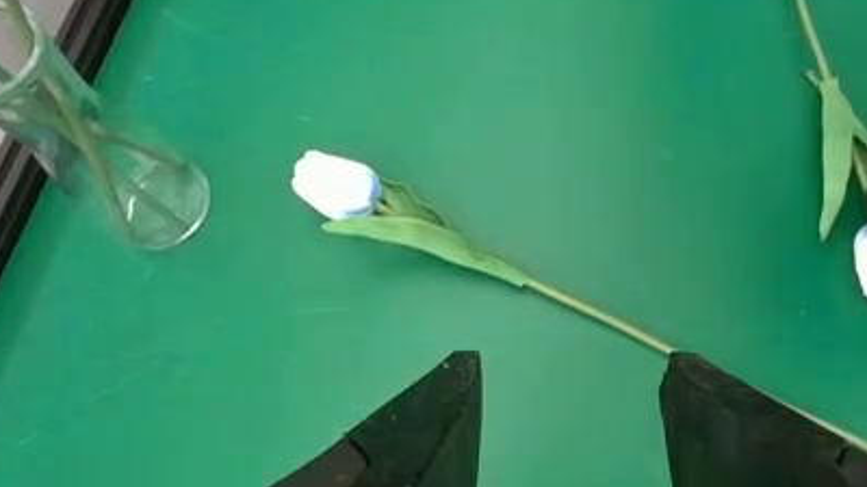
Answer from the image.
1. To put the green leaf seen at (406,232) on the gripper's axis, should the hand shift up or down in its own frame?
Down.
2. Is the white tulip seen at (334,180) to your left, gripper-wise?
Yes
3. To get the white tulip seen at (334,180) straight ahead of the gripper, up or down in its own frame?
Down.
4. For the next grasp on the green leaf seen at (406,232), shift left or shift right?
Left.
